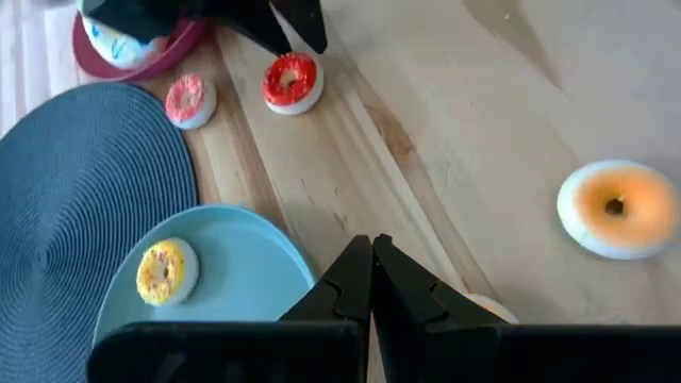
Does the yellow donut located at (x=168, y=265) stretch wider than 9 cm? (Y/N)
N

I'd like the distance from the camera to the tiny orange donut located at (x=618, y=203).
16.3 cm

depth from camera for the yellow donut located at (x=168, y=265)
24.6 cm

